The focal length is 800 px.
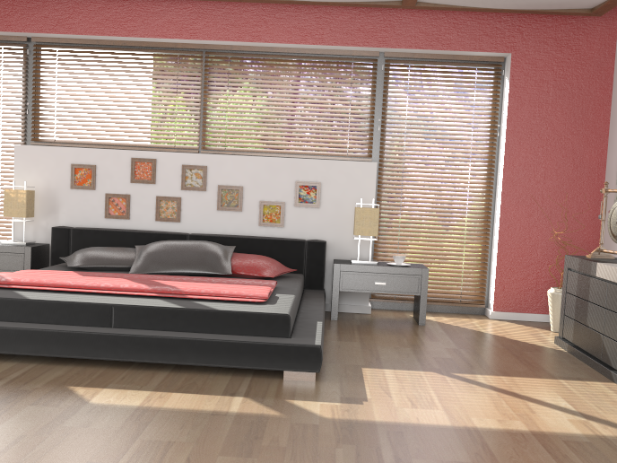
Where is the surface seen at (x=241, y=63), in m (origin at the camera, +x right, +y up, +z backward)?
(-0.55, 1.37, -6.55)

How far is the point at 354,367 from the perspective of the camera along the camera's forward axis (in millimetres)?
4301

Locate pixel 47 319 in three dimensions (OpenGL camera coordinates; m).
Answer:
(-1.35, -0.46, -4.07)

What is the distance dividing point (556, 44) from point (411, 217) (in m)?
1.75

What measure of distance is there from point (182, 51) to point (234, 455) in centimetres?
450

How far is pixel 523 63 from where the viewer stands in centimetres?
631

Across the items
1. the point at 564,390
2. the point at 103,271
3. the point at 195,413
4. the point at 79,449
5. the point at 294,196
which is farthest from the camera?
the point at 294,196

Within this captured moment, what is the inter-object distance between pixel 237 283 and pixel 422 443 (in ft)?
7.36

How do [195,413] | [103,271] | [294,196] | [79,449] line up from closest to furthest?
1. [79,449]
2. [195,413]
3. [103,271]
4. [294,196]

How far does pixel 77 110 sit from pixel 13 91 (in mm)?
566

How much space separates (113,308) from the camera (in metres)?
4.06

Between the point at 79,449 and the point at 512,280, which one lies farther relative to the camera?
the point at 512,280

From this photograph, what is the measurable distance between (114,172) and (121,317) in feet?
8.28

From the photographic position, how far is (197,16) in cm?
637

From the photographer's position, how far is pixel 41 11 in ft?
21.0

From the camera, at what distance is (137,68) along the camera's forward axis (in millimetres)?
6559

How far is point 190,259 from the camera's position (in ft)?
18.2

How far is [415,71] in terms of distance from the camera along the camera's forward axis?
256 inches

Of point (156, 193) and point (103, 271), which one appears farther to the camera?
point (156, 193)

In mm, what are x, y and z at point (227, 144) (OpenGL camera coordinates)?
(-671, 713, -6580)

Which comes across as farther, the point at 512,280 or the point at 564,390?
the point at 512,280

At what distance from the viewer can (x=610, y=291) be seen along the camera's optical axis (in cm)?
448

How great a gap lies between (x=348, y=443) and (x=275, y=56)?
4.24 m
